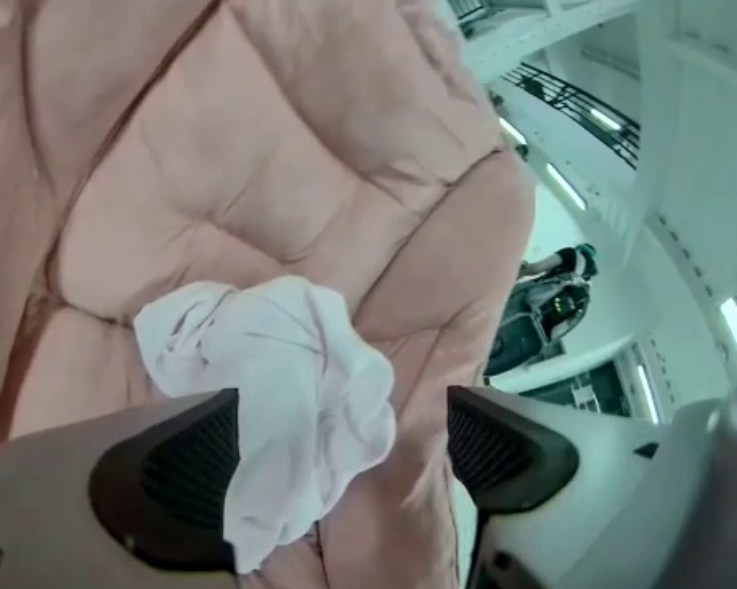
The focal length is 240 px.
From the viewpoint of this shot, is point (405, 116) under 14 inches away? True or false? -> true
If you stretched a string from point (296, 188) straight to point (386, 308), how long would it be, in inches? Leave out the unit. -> 7.4
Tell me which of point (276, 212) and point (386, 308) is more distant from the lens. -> point (386, 308)
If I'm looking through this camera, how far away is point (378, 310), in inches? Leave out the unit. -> 12.8
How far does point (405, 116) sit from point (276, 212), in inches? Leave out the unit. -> 6.9
